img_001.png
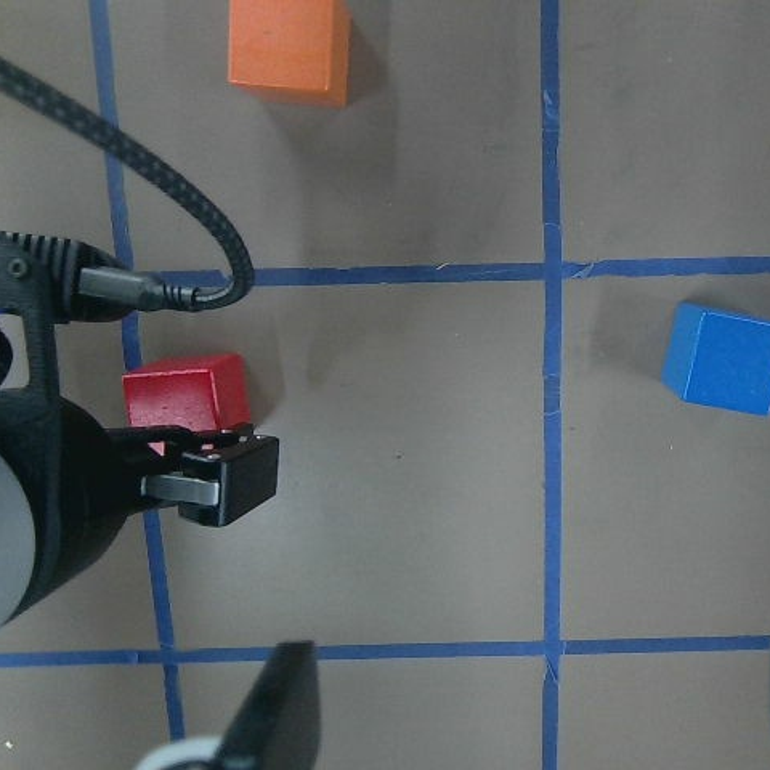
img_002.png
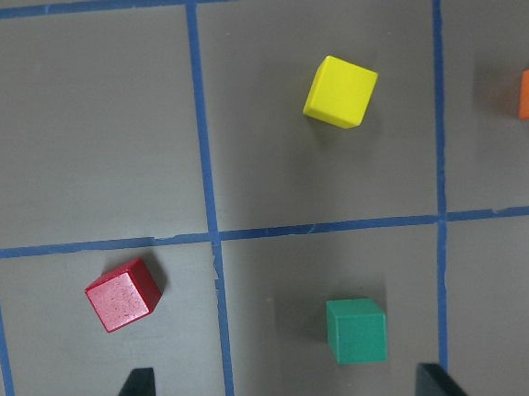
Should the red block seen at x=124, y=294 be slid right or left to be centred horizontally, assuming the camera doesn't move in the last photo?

right

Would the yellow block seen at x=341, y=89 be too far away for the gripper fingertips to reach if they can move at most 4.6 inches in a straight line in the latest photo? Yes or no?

yes

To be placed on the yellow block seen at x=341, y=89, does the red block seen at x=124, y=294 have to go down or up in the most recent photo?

up

